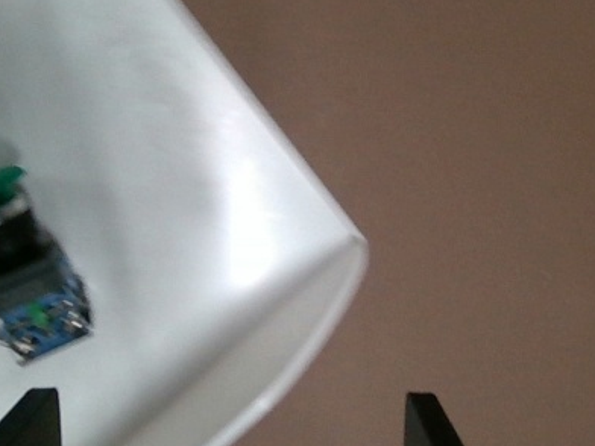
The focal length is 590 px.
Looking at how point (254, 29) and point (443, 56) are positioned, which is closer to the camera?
point (254, 29)

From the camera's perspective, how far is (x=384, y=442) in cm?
42.1

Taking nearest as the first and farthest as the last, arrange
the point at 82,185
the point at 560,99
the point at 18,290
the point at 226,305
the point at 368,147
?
the point at 18,290 → the point at 82,185 → the point at 226,305 → the point at 368,147 → the point at 560,99

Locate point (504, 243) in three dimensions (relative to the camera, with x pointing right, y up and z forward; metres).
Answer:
(0.143, -0.014, 0.412)

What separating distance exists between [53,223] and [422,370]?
263 mm

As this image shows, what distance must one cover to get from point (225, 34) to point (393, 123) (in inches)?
4.72

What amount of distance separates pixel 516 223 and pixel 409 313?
98mm

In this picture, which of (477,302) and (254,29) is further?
(477,302)

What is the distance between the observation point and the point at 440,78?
37.7cm

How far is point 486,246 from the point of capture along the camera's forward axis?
409 millimetres

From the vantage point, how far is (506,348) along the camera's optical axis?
430mm

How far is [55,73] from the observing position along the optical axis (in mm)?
294

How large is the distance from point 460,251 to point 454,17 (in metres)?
0.154

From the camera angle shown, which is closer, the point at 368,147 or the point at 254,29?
the point at 254,29

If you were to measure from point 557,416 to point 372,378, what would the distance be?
0.156 metres

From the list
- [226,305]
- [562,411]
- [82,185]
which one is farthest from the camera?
[562,411]

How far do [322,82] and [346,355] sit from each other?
0.181 m

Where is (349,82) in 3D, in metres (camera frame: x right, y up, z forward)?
(0.032, 0.087, 0.363)

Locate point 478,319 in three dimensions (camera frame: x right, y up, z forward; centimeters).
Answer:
(12.7, -6.7, 41.9)

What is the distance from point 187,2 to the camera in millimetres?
328

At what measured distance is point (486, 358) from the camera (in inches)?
16.83

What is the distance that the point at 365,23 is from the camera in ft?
1.174

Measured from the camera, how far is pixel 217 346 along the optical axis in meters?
0.339
